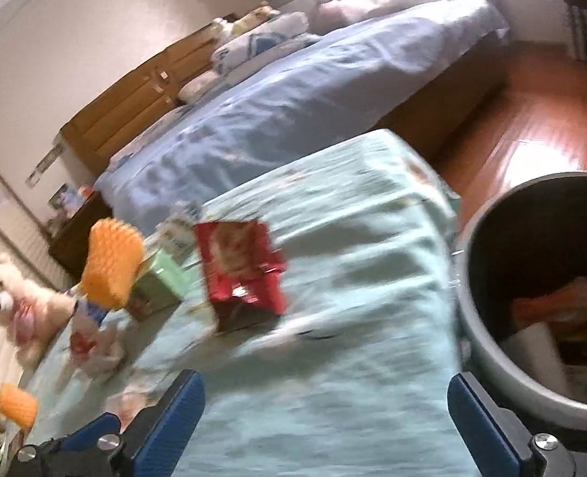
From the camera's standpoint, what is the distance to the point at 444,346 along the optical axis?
0.487ft

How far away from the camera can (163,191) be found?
1.925 ft

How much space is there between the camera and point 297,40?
159.0 centimetres

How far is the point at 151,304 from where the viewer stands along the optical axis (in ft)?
1.045

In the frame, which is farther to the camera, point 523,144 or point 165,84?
point 165,84

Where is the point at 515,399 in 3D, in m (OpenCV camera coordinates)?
(0.113, 0.079, 0.124)

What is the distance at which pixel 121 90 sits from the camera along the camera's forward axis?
2068mm

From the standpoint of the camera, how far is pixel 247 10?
250.9 cm

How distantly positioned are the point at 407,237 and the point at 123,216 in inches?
24.84

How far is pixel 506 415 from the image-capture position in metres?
0.068

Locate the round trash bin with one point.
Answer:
(584, 397)

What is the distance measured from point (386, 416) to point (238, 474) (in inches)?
3.53

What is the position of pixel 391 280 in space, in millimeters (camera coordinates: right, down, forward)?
(60, 25, 194)

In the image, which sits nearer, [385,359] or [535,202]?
[385,359]

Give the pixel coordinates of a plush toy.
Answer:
(18,301)

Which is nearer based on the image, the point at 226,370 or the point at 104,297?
the point at 226,370

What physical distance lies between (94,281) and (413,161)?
0.334 metres

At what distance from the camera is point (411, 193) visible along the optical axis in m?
0.249

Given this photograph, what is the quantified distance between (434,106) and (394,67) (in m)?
0.262
